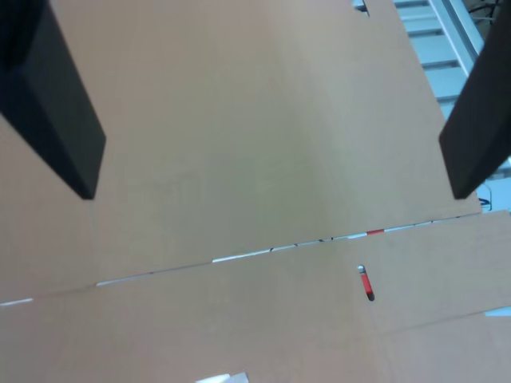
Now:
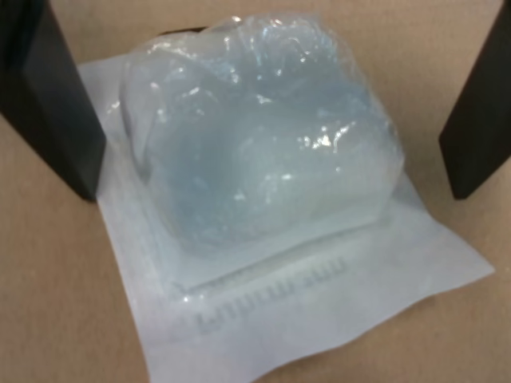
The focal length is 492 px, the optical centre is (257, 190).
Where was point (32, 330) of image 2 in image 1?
out of view
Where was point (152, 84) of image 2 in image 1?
out of view
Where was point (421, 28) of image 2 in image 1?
[310, 368]
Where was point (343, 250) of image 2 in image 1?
out of view
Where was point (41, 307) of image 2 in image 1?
out of view
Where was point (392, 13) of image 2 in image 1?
[297, 360]
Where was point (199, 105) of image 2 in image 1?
out of view
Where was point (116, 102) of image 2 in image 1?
out of view
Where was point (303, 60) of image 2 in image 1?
out of view
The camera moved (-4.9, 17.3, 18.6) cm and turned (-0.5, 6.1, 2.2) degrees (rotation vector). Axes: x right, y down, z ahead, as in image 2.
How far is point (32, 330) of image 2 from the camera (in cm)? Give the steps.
In image 1: out of view, so can't triangulate
Depth ≈ 10.2 cm
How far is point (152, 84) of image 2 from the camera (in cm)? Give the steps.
In image 1: out of view, so can't triangulate
Depth ≈ 11.3 cm
